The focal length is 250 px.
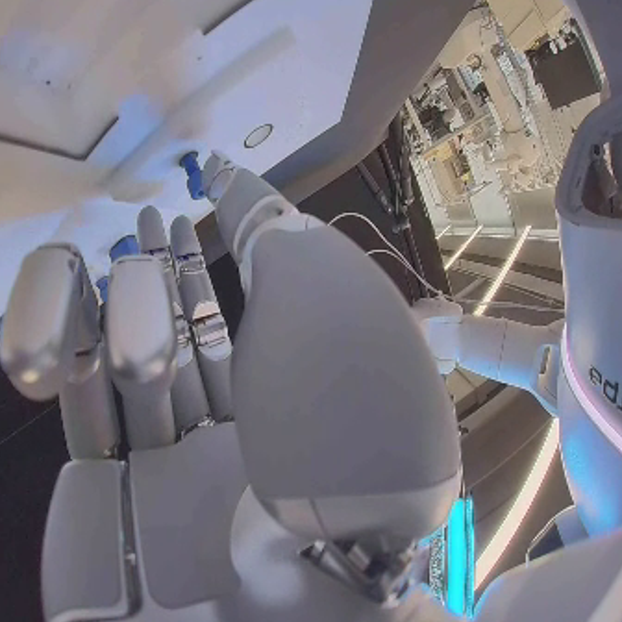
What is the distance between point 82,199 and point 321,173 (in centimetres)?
41.7

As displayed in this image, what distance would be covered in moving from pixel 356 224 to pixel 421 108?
3.268m

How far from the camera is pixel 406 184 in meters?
0.636

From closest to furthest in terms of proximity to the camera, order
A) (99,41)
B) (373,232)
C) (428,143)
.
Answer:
1. (99,41)
2. (373,232)
3. (428,143)

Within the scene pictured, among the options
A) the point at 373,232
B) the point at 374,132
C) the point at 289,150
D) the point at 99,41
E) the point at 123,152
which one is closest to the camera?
the point at 99,41

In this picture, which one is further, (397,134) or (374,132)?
(397,134)

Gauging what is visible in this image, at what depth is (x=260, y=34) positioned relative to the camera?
71mm

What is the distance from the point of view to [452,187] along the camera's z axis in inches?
130.74

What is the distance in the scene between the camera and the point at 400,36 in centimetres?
13.3

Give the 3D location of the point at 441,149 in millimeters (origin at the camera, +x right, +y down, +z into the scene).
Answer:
(1924, -1720, 3003)

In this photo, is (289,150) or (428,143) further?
(428,143)

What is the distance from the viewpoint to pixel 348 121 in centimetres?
25.2

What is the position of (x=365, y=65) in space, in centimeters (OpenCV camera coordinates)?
(4.8, -14.2, 14.8)

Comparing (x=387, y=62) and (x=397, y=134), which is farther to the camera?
(x=397, y=134)

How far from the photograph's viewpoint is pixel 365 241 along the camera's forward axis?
0.679 m

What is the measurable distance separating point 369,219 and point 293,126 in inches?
21.11

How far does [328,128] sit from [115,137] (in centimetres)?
21.5

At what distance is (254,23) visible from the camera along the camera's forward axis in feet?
0.211

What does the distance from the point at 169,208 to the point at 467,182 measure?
13.620 ft

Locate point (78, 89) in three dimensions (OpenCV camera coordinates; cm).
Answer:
(-5.0, -3.9, 2.9)

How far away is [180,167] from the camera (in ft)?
0.387

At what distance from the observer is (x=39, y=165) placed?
4.6cm

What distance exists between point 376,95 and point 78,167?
10.57 inches
